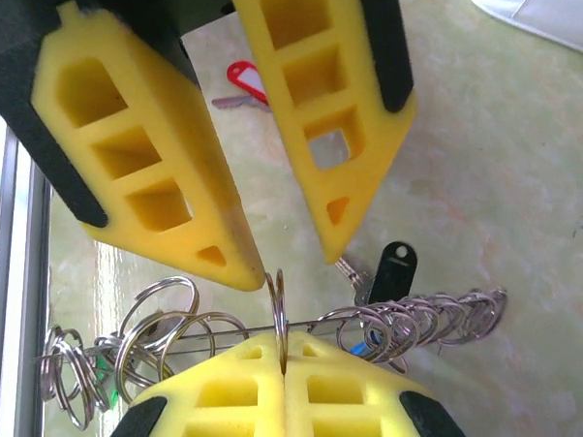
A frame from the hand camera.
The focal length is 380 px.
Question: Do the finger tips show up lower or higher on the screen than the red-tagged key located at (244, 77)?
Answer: The finger tips are lower in the camera image.

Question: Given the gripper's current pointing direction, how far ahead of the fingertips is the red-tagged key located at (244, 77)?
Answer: About 8.8 in along the axis.

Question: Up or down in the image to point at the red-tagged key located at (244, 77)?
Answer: Up from the camera's view.

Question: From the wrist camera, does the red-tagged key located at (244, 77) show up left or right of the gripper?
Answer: Left, that's it.

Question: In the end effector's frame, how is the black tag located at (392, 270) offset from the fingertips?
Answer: Move the gripper 2.7 in right, 2.2 in down and 4.6 in forward.

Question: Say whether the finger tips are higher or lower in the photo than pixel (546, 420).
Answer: The finger tips are higher in the photo.

